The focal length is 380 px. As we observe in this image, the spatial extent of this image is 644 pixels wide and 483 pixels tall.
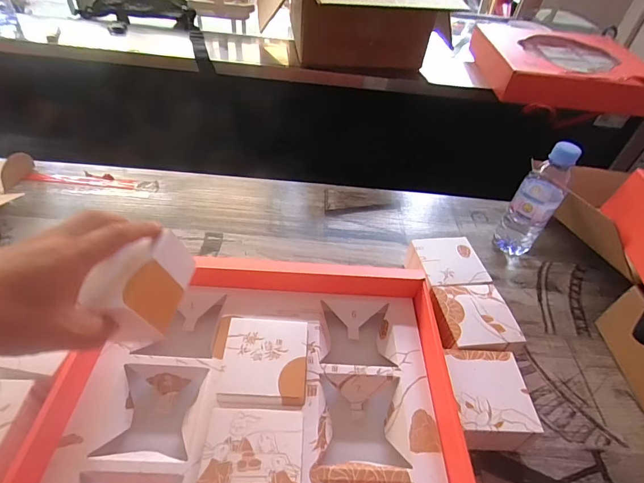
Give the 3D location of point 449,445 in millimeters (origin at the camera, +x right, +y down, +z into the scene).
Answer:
(117, 186, 344)

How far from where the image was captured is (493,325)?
44.0 cm

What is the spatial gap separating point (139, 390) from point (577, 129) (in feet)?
3.901

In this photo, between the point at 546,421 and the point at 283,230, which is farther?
the point at 283,230

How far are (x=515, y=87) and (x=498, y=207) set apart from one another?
0.305m

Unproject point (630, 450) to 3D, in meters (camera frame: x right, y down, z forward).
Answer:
(0.329, 0.223, 0.401)

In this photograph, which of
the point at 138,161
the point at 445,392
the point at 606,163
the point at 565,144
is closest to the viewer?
the point at 445,392

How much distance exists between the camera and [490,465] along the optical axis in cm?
38.3

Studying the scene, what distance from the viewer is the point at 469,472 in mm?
319

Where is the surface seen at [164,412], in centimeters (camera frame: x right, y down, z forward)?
(-16.1, 17.5, 38.5)

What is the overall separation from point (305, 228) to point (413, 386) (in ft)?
0.989

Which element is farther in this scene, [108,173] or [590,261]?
[108,173]

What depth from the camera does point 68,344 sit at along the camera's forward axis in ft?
0.889

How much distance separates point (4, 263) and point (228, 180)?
0.463m

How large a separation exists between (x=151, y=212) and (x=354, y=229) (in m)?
0.336

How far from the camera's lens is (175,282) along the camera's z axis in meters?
0.345

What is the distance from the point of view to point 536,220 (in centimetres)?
55.2

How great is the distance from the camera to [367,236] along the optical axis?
61.3 centimetres

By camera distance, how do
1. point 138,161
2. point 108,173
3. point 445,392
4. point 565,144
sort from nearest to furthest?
point 445,392, point 565,144, point 108,173, point 138,161

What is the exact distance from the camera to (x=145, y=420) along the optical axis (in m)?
0.380

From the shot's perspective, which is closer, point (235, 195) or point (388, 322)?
point (388, 322)

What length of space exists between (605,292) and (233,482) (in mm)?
566

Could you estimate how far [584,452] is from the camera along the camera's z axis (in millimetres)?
399
